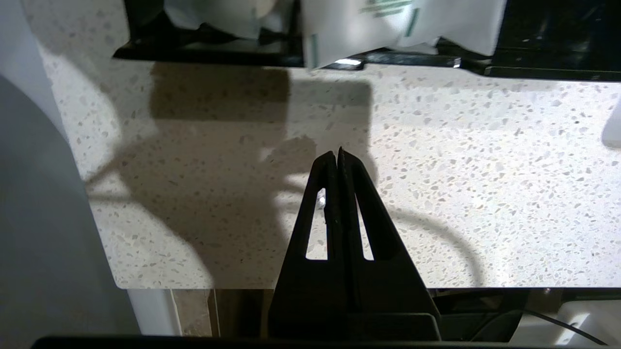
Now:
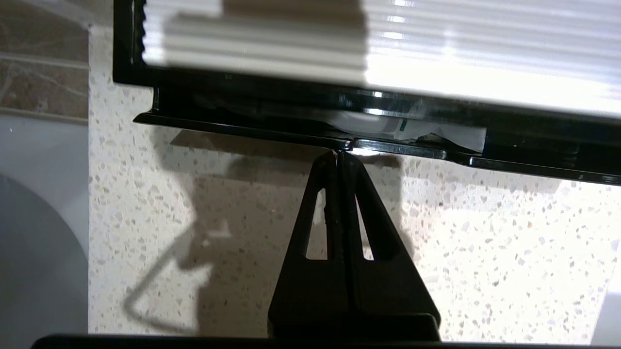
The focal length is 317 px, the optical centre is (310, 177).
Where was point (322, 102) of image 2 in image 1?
moved
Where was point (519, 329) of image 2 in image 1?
[548, 95]
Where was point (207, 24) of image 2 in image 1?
out of view
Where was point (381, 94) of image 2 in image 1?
out of view
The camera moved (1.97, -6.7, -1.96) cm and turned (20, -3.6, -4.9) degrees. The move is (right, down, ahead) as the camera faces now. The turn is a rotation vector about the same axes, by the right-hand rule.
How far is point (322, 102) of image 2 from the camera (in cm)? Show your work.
Match in image 1: it moved, so can't triangulate
Depth ≈ 10.2 cm
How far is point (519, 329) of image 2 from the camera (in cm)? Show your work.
Match in image 1: (548, 95)
Lens distortion: small
With the camera's turn undone = (548, 95) rotated by (-20, 3.6, 4.9) degrees = (578, 228)
Shift in y = 228 - 329 = -101 px
Pixels from centre = 228 - 177 = 51 px
Depth = (focal length * move down - pixels from centre * move ahead) / shift = (317 * (-6.7) - 51 * (-1.96)) / (-101) = (-2123.9 - (-99.96)) / (-101) = -2023.94 / (-101) = 20.0 cm
